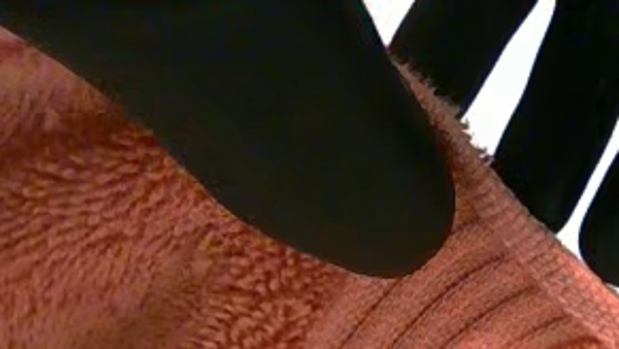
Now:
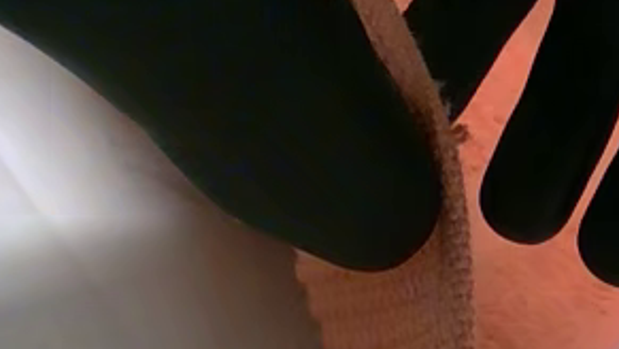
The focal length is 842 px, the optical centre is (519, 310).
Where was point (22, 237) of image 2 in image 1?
out of view
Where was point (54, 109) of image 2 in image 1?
out of view
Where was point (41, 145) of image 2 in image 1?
out of view
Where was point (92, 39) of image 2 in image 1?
on the gripper
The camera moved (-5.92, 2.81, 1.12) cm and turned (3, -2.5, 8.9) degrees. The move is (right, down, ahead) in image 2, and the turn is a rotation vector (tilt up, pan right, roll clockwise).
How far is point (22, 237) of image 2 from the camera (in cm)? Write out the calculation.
Same point in image 1: out of view, so can't triangulate
Estimated depth ≈ 14.6 cm
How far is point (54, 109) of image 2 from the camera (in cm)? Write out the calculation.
Same point in image 1: out of view, so can't triangulate
Estimated depth ≈ 16.6 cm
